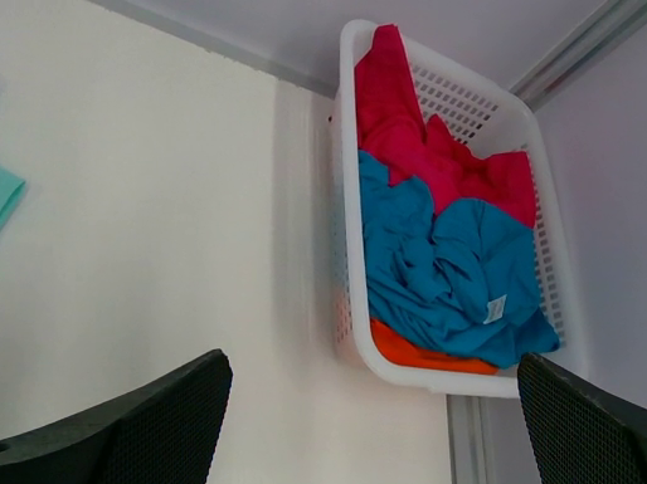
the orange cloth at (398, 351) along-axis offset from the jaw tips = 14.2 centimetres
the orange cloth horizontal side vs hand = right
